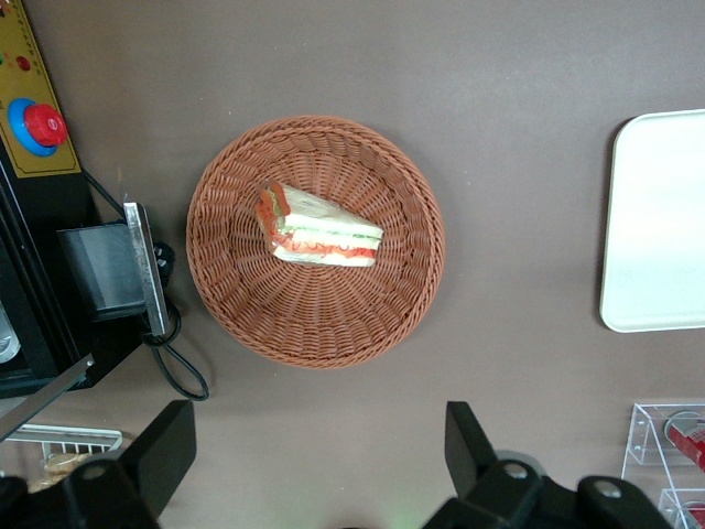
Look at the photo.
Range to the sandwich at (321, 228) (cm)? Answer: Approximately 42.5 cm.
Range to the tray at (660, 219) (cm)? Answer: Approximately 51.0 cm.
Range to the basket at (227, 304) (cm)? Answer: Approximately 52.0 cm.
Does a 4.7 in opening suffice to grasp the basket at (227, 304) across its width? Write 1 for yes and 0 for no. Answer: 0
